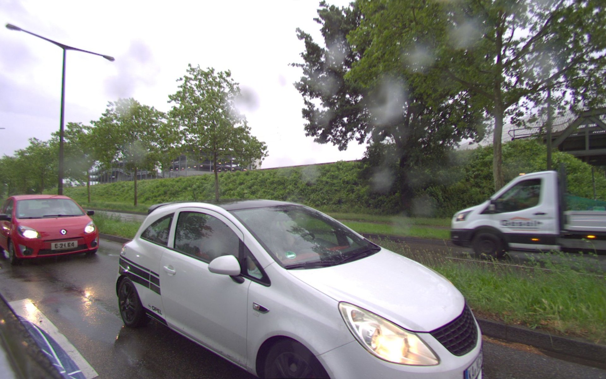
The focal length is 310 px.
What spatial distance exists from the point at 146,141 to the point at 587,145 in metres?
39.5

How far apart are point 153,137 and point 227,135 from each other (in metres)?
14.4

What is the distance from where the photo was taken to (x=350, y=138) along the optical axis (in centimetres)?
2442

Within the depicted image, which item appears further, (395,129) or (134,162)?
(134,162)

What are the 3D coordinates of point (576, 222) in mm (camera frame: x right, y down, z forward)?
(6010, 712, 6802)

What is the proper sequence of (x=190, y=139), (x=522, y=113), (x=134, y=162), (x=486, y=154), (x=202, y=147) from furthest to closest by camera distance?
1. (x=134, y=162)
2. (x=486, y=154)
3. (x=190, y=139)
4. (x=202, y=147)
5. (x=522, y=113)

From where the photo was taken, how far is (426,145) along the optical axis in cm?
2476

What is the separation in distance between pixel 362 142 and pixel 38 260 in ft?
60.8

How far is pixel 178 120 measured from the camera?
2202cm

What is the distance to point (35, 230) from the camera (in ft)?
22.3

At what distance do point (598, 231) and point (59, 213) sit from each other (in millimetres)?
11810

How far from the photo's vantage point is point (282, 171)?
4476 centimetres

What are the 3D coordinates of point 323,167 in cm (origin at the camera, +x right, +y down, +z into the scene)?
(319, -262, 3993)

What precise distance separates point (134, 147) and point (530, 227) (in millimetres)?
31437

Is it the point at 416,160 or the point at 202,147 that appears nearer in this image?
the point at 416,160

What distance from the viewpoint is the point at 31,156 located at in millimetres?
59614

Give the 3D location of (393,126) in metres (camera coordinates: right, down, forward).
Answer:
(6.13, -3.92, 20.40)

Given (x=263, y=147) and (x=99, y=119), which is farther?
(x=99, y=119)

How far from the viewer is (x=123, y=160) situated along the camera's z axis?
3695cm

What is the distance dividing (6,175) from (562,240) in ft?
307

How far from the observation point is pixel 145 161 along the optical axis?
1248 inches

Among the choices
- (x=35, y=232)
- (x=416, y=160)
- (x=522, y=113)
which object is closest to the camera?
(x=35, y=232)

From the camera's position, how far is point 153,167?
3447 cm
